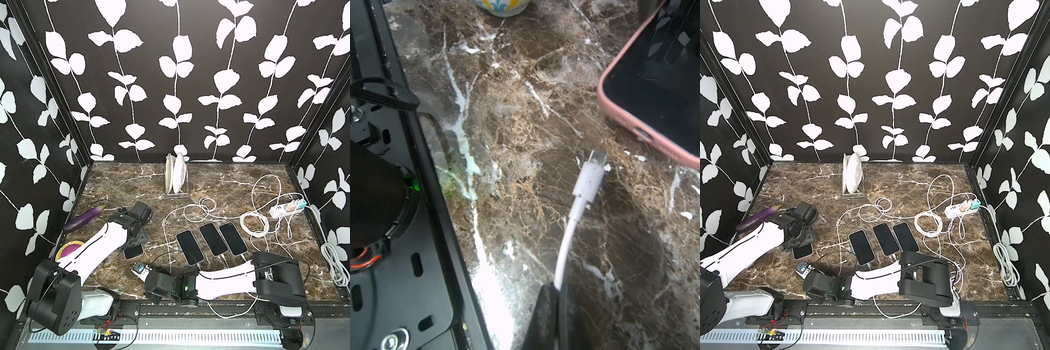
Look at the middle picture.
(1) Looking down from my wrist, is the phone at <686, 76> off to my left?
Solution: nope
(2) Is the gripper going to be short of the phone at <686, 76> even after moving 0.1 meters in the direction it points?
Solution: nope
